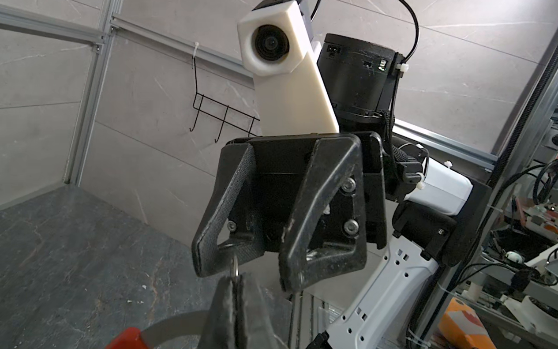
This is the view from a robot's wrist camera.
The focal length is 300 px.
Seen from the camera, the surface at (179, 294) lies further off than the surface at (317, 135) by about 19.0 inches.
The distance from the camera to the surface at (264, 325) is 3.2 inches.
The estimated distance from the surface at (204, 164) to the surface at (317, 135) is 26.6 inches.
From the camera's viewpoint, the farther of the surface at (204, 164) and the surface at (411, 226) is the surface at (204, 164).
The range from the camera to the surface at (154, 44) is 29.2 inches.
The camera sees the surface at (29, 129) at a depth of 25.3 inches.
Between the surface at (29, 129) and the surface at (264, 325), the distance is 33.1 inches.
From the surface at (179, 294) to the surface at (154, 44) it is 23.3 inches.
